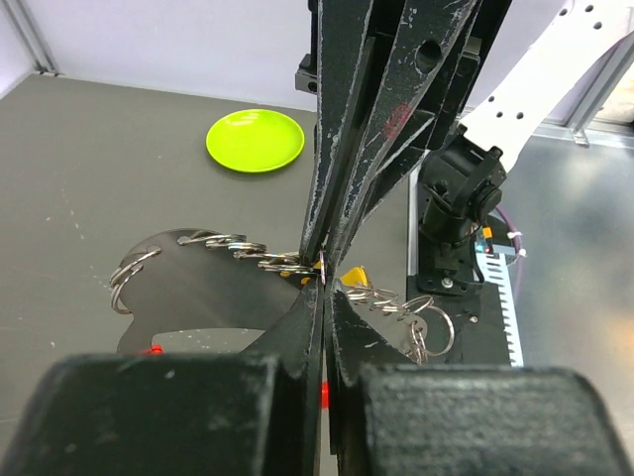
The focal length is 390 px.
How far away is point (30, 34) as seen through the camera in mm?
714

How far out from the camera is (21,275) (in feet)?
1.496

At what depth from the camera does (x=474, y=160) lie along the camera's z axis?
0.404m

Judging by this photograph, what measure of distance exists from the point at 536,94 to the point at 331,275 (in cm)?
35.7

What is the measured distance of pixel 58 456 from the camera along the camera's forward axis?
29 mm

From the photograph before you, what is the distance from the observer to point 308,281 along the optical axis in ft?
0.460

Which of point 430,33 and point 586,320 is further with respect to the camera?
point 586,320

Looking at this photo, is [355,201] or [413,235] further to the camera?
[413,235]

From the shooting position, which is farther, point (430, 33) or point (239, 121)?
point (239, 121)

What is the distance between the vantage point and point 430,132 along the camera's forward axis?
16.5cm

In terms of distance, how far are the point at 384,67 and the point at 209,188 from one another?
47.0 cm

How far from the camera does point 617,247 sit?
0.531 meters

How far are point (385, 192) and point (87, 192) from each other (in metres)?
0.520

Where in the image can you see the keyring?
(322, 265)

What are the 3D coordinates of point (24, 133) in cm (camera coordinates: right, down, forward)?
(-47.6, -16.8, 61.1)

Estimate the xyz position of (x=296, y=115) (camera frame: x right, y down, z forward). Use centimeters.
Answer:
(-4.5, -21.6, 68.0)

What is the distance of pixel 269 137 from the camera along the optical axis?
628mm

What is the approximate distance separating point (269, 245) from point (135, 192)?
215 millimetres
